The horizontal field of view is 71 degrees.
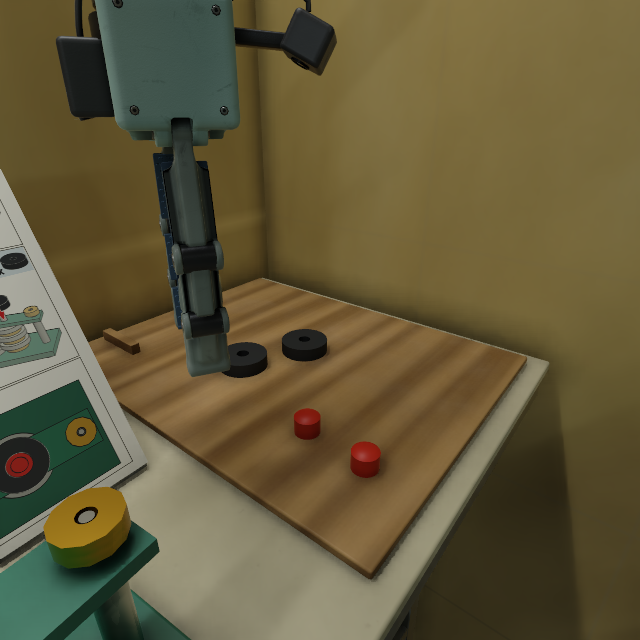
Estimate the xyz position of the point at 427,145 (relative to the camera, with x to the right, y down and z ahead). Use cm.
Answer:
(12.5, -20.2, 51.8)

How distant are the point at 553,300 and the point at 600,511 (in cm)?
26.9

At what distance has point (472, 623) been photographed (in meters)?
0.74

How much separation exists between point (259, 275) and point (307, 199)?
15.8cm

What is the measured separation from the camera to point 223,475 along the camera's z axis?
1.087 feet

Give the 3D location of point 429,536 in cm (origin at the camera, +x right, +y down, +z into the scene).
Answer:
(7.1, 14.1, 29.0)

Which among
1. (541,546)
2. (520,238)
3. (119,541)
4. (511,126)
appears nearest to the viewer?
(119,541)

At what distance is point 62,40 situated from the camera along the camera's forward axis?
0.702ft

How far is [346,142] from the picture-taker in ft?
1.91

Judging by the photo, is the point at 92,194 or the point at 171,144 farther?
the point at 92,194

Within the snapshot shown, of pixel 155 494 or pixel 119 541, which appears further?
pixel 155 494

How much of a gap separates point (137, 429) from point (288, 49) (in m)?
0.32

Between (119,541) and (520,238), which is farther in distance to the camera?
(520,238)

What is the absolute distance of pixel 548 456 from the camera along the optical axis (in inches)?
21.83

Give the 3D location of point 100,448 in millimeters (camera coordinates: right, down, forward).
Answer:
(-158, 93, 322)

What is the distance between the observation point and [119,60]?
200 millimetres

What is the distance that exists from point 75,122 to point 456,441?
1.590 feet

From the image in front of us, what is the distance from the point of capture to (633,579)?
1.771 feet

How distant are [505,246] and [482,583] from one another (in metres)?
0.53

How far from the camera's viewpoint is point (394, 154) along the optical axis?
0.55 meters

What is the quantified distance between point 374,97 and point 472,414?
0.39m

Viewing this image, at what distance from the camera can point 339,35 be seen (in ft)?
1.77

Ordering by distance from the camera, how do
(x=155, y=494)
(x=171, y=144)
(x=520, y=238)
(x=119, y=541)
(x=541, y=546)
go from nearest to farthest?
1. (x=119, y=541)
2. (x=171, y=144)
3. (x=155, y=494)
4. (x=520, y=238)
5. (x=541, y=546)
